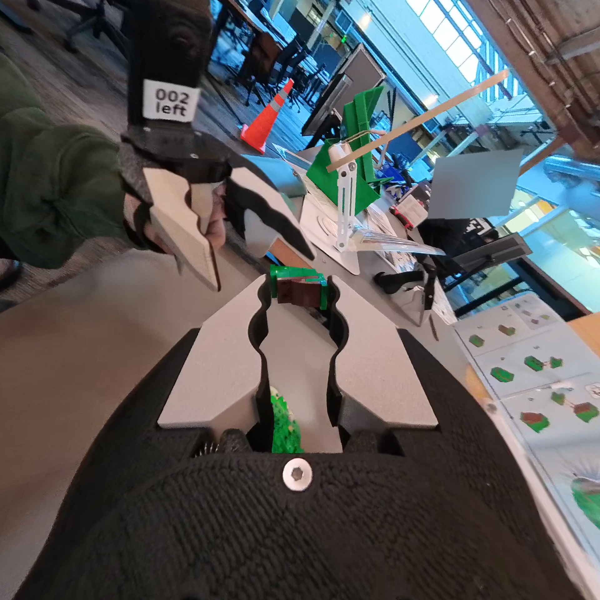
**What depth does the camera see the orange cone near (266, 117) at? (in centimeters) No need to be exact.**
260 centimeters

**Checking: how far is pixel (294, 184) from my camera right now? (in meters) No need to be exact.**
0.56 meters

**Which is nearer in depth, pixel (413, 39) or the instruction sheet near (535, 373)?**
The instruction sheet near (535, 373)

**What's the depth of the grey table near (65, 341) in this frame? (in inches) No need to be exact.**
9 inches

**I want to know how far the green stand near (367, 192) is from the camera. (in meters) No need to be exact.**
0.69 meters

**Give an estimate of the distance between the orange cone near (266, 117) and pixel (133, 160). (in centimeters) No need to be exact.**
303 centimeters

